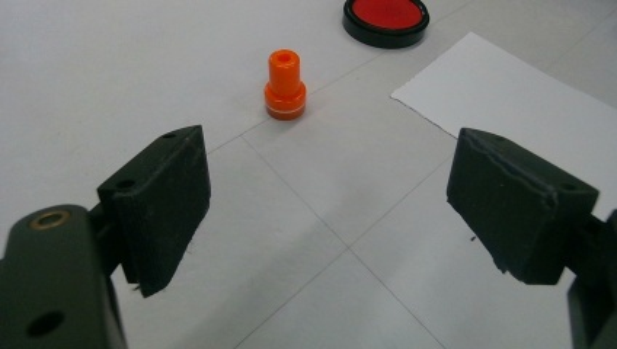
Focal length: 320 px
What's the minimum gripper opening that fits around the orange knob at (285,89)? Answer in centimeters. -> 2.2cm.
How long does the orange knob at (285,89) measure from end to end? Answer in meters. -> 0.040m.
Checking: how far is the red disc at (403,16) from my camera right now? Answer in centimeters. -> 24.8cm.
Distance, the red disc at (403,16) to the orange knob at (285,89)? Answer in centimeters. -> 13.2cm.
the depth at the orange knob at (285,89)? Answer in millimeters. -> 184mm.
